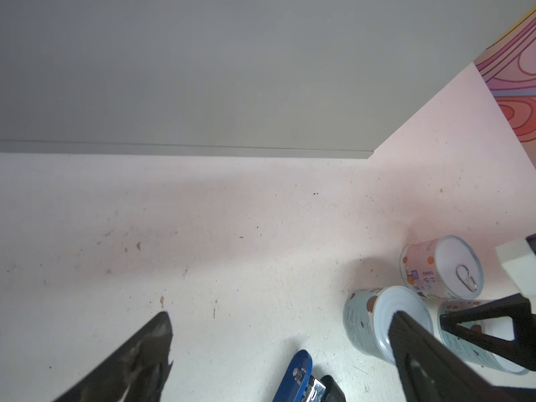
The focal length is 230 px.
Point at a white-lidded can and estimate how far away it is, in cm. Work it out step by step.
Position in the image: (371, 306)
Opposite edges: (353, 345), (415, 294)
Apparent size = √((415 − 353)² + (345 − 294)²) = 80 px
Physical size ≈ 9.2 cm
Depth = focal length × physical size / apparent size = 230 × 9.2 / 80 = 26.4 cm
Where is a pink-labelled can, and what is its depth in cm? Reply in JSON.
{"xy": [440, 267], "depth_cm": 28.1}
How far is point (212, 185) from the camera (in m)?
0.302
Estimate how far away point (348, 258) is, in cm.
31.8
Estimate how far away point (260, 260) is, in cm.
28.5
